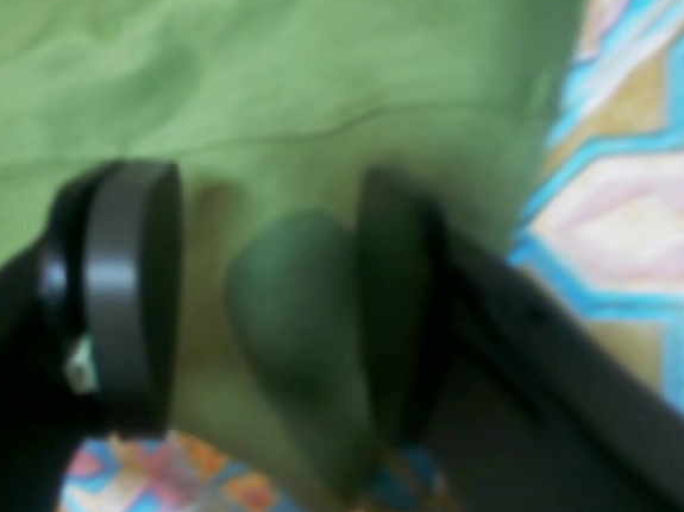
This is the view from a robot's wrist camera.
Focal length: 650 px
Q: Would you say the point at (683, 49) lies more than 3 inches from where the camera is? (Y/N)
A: Y
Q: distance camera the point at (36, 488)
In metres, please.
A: 0.082 metres
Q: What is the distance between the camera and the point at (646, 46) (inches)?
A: 5.7 inches
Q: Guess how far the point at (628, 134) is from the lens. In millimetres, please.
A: 145 millimetres
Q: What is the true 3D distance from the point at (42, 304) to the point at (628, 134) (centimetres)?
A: 12.1 centimetres
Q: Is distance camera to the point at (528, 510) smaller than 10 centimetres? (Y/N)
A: Y
